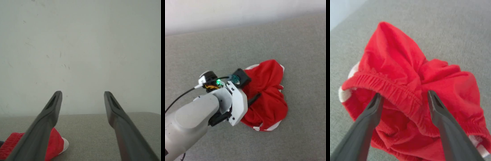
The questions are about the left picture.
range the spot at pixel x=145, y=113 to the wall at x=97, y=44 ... 0.38 metres
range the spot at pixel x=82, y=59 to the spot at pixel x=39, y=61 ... 0.21 metres
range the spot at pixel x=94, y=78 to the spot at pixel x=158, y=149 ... 0.36 metres
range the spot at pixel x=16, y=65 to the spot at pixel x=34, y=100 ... 0.20 metres
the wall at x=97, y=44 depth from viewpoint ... 0.50 metres
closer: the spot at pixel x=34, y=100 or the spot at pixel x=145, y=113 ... The spot at pixel x=145, y=113
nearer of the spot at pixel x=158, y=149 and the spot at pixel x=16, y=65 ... The spot at pixel x=158, y=149
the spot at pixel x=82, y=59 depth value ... 0.53 metres
